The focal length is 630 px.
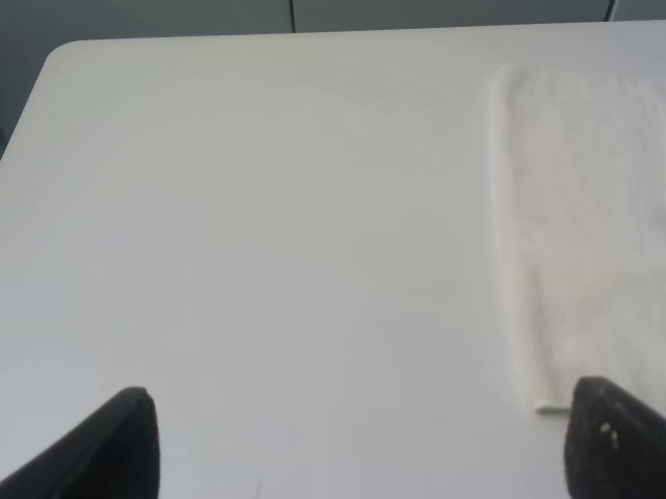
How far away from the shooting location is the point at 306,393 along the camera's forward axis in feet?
1.31

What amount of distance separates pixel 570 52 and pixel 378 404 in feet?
1.39

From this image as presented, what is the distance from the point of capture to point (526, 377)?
15.89 inches

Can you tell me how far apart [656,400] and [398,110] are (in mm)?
317

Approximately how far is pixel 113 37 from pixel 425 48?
372 millimetres

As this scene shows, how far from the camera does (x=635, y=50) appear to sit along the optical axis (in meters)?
0.62

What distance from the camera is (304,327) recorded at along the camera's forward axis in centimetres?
43.1

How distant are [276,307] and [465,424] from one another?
0.486 ft

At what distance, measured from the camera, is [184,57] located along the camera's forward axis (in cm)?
63.5

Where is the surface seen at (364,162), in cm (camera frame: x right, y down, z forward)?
(2.8, -7.0, 53.4)

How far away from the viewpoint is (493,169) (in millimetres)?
516

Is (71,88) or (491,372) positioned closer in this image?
(491,372)

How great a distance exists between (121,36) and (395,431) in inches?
23.21

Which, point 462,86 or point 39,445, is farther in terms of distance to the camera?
point 462,86

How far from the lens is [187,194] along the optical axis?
0.51m

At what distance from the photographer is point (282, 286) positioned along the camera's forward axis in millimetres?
453

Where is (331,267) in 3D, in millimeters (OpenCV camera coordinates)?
(0, 16, 463)

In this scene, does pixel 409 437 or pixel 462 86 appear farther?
pixel 462 86

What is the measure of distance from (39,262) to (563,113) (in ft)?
1.44

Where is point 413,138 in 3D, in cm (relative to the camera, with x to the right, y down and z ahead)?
(7.1, -9.4, 55.2)

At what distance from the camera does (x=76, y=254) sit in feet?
1.56
